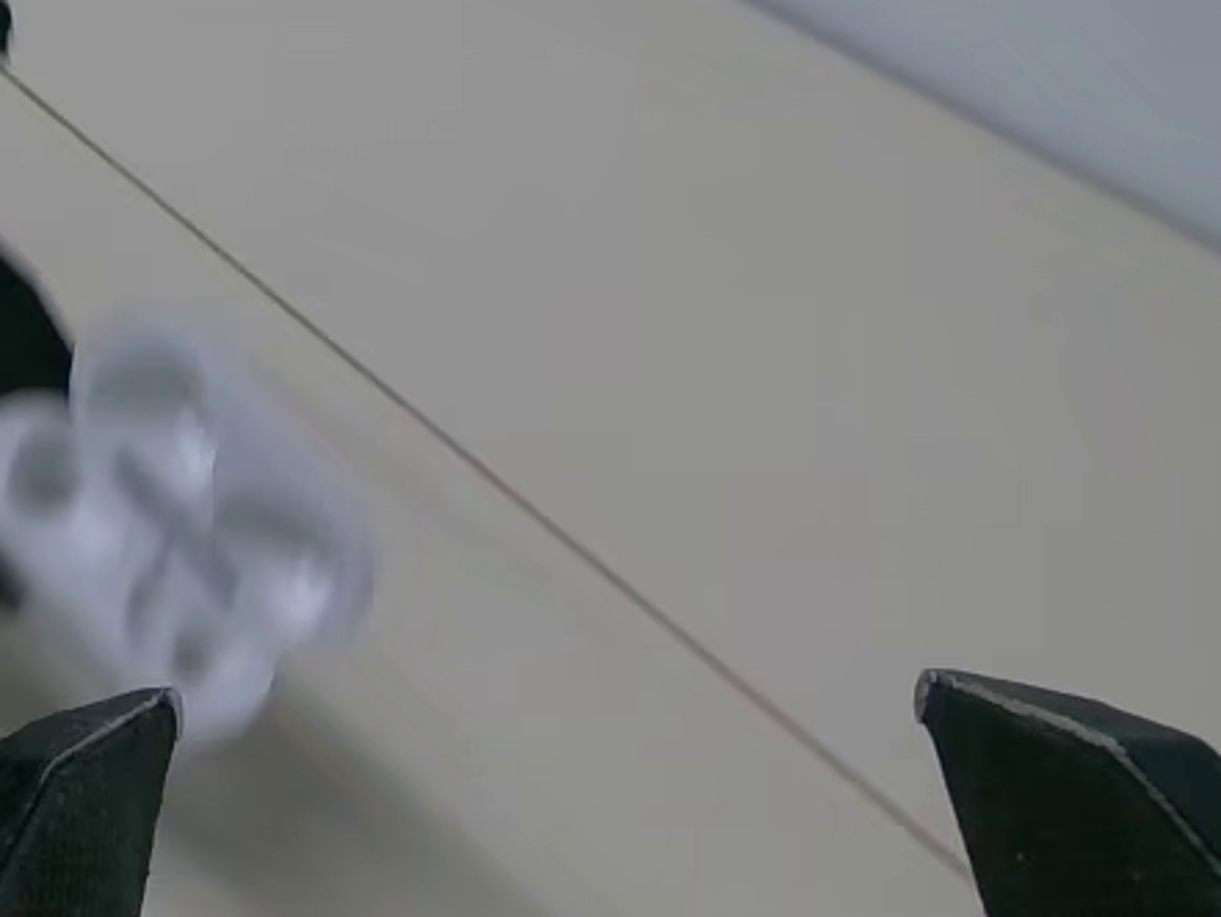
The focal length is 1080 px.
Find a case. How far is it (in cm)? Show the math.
Pixel: (175, 539)
Endpoints: (66, 401), (291, 652)
Size in the image = sqrt((291 - 66)**2 + (652 - 401)**2) = 337 px
Physical size ~ 4.8 cm
Distance = focal length * physical size / size in the image = 1080 * 4.8 / 337 = 15.4 cm
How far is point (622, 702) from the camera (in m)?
0.28
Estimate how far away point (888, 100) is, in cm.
54.4
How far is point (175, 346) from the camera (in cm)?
15.5
